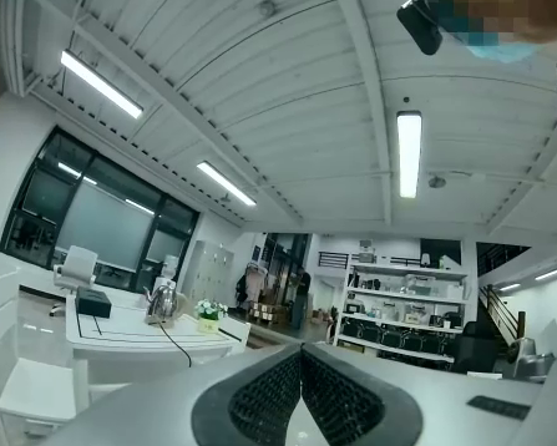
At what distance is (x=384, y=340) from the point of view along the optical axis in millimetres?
2156

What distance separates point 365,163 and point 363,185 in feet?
1.520

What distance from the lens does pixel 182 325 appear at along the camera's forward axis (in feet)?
3.004

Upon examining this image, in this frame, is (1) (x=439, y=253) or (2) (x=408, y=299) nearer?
(2) (x=408, y=299)

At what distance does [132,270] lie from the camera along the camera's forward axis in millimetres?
3242

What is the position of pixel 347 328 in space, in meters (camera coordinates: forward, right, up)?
(2.570, 1.080, -1.669)

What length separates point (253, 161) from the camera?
285.0 cm

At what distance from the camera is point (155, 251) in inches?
144.73

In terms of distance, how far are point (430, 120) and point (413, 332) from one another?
2.753 m

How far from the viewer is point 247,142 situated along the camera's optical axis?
8.205ft

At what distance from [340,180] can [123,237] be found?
403.1 cm

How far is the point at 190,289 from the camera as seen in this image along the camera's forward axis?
3550 mm

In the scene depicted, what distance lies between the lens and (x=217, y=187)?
3.966m

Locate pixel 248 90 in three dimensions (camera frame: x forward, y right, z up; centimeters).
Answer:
(177.1, -32.2, 135.9)

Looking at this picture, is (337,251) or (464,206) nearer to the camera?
(464,206)

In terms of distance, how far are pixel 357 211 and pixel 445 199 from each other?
1517 millimetres

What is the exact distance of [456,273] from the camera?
1.940 metres

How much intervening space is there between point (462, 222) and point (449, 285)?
1.309 m

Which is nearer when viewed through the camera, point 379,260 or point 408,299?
point 408,299

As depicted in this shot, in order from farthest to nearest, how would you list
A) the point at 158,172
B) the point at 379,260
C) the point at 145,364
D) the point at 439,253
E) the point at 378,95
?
the point at 439,253, the point at 158,172, the point at 379,260, the point at 378,95, the point at 145,364

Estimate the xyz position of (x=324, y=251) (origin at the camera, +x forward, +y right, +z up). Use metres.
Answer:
(6.753, 1.704, -1.026)

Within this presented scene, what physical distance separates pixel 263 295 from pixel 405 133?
216.93 inches

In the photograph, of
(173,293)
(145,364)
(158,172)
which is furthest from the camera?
(158,172)
